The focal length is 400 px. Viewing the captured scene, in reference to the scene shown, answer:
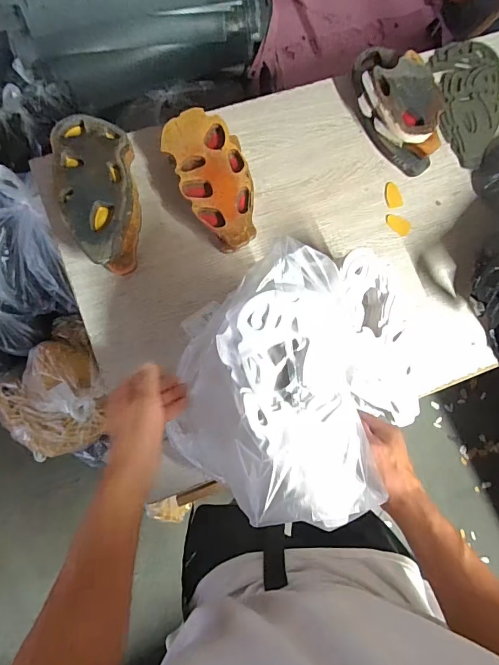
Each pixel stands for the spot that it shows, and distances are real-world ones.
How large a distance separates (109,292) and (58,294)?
0.347 m

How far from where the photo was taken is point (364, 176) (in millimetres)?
717

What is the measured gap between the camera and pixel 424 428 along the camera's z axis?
149.7cm

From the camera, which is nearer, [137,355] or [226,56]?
[137,355]

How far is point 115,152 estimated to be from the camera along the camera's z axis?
591mm

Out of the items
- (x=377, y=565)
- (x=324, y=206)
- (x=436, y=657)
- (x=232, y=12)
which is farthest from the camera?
(x=232, y=12)

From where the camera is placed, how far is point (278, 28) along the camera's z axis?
128.2 cm

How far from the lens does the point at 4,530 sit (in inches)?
51.28

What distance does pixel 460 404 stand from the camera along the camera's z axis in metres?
1.513

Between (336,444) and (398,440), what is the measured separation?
110 millimetres

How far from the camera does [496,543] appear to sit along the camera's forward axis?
1441 millimetres

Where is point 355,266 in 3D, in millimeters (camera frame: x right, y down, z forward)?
(149, -93, 566)

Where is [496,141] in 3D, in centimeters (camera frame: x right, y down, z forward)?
(45.7, -35.4, 74.3)

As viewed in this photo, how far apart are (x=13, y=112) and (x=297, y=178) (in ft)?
3.120

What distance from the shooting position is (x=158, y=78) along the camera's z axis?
3.937ft

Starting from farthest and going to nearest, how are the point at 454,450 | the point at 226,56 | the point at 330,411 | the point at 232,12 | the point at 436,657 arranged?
the point at 454,450
the point at 226,56
the point at 232,12
the point at 330,411
the point at 436,657

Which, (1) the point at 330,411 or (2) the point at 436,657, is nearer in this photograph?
(2) the point at 436,657

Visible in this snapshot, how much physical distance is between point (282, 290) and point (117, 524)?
0.288 m

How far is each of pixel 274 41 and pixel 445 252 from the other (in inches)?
40.07

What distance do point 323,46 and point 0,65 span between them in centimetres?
102.1

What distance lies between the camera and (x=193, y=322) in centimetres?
65.9

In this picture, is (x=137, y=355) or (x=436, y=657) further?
(x=137, y=355)

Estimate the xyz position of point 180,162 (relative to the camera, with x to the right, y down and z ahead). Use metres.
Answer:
(-0.103, -0.254, 0.602)
